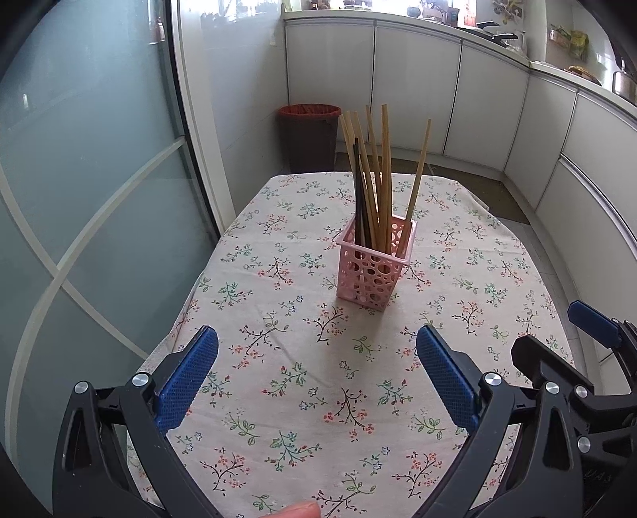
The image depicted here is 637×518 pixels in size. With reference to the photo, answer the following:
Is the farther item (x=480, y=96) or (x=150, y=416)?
(x=480, y=96)

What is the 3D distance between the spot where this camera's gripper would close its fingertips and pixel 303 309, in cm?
18.6

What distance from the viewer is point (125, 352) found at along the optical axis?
7.88 inches

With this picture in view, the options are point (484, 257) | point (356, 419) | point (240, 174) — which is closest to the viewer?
point (356, 419)

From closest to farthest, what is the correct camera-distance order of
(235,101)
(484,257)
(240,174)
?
(484,257), (235,101), (240,174)

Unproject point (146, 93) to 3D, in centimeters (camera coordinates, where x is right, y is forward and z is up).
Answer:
(-21.3, 19.3, 20.7)

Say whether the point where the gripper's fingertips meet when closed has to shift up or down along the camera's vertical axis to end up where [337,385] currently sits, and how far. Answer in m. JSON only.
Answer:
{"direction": "down", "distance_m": 0.102}

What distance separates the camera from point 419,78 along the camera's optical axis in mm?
812

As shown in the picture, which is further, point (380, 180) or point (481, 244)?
point (481, 244)

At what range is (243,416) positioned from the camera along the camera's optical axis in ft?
0.72

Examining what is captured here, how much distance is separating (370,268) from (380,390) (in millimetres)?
137

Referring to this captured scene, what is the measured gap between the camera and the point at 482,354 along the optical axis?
25.5cm

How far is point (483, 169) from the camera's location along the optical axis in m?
1.08

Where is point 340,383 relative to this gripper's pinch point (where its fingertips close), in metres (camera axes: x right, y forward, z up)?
(0.024, 0.117, -0.101)

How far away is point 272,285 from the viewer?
1.115 ft

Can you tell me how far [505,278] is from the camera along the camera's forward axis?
0.34 meters

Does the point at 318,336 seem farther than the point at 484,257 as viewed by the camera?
No

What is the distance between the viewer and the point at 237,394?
0.776 ft

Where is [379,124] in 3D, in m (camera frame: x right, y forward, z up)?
(0.296, 1.038, 0.663)

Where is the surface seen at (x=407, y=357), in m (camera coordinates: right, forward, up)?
(0.107, 0.264, -0.115)

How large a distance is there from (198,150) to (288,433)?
398mm

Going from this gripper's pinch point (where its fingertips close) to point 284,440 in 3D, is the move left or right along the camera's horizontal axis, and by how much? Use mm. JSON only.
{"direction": "left", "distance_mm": 35}

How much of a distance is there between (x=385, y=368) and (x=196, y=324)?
0.24m

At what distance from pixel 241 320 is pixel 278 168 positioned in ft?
3.00

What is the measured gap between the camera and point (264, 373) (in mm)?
255

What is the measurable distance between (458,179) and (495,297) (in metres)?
1.00

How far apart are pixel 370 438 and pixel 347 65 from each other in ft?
4.05
